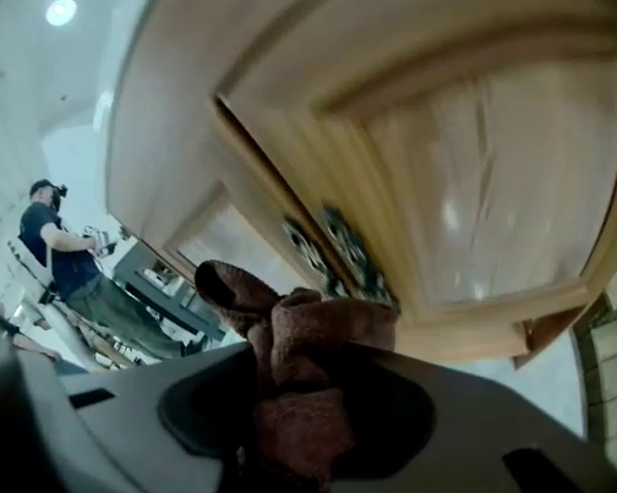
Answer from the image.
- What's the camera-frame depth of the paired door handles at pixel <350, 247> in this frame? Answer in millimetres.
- 123 millimetres
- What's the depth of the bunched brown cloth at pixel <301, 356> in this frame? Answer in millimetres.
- 72 millimetres
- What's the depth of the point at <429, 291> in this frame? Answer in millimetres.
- 144 millimetres
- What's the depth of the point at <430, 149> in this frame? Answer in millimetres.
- 71 millimetres
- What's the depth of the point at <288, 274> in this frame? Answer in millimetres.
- 181 millimetres
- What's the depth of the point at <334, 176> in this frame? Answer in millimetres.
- 94 millimetres
